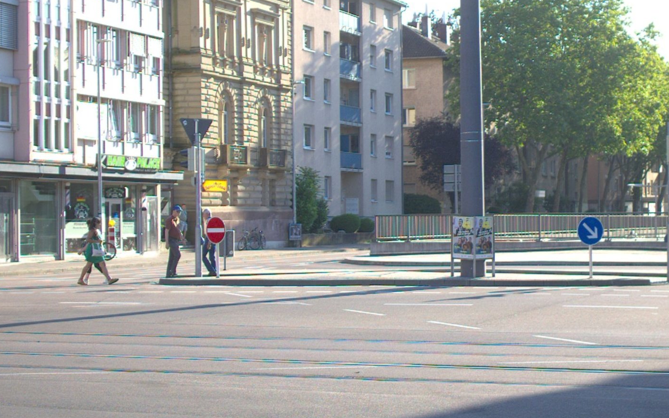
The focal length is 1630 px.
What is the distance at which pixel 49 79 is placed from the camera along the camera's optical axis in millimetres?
61620

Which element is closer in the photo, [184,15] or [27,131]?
[27,131]

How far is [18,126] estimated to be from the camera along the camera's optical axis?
60.8 meters

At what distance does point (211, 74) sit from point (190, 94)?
1414 mm

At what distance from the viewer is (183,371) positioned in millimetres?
16178

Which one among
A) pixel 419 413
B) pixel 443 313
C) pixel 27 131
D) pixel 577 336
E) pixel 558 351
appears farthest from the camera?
pixel 27 131

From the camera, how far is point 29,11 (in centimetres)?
6125

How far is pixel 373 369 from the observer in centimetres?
1642

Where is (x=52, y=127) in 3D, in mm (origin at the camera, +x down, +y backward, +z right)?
(-3233, -64808, -11168)

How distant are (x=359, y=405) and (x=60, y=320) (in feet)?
38.8

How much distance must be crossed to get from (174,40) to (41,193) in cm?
1166

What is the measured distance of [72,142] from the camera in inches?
2546

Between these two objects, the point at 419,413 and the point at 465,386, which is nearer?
the point at 419,413

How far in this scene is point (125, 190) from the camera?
222 feet

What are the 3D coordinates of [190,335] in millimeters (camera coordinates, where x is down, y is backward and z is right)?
(1642, -21382, -1888)

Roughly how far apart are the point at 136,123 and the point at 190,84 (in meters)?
8.61

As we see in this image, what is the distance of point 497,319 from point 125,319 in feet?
17.7

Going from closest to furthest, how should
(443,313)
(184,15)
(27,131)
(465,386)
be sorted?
(465,386)
(443,313)
(27,131)
(184,15)

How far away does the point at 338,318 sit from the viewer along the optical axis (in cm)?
2355

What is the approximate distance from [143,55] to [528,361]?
177 ft

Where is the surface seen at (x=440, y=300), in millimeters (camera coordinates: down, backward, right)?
(1555, -28075, 1825)

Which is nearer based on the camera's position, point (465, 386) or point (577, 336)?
point (465, 386)

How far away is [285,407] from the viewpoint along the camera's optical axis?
12.6 m
